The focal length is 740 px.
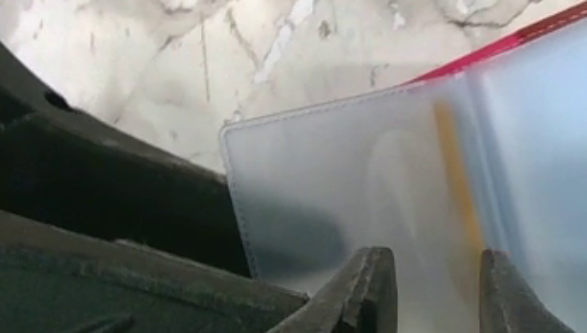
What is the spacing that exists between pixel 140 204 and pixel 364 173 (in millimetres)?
55

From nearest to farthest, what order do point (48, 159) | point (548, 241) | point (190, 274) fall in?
point (190, 274) → point (548, 241) → point (48, 159)

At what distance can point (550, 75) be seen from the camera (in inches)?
6.56

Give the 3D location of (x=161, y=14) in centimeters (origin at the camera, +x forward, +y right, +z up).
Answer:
(30.5, -4.9, 5.9)

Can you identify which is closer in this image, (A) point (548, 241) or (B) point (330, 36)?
(A) point (548, 241)

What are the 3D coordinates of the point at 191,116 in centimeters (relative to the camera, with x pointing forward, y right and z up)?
(29.6, -3.6, 1.9)

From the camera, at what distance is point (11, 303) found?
146 millimetres

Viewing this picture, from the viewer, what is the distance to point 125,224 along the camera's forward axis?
195 millimetres

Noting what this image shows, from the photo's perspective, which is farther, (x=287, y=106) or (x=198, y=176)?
(x=287, y=106)

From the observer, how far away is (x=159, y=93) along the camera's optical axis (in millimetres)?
312

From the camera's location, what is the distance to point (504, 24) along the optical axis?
7.27 inches

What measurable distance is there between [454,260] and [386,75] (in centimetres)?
6.2

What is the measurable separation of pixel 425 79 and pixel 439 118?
0.026m

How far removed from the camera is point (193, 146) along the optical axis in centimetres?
29.6

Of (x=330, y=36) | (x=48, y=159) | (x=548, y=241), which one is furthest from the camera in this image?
(x=330, y=36)

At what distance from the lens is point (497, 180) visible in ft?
0.596

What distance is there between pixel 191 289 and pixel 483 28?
0.101 metres

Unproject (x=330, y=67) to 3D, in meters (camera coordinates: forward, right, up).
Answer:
(0.236, 0.012, 0.031)

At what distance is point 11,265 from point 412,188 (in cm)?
8.9

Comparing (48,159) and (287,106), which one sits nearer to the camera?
(48,159)

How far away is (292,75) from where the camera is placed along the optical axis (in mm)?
250

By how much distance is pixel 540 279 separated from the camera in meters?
0.174
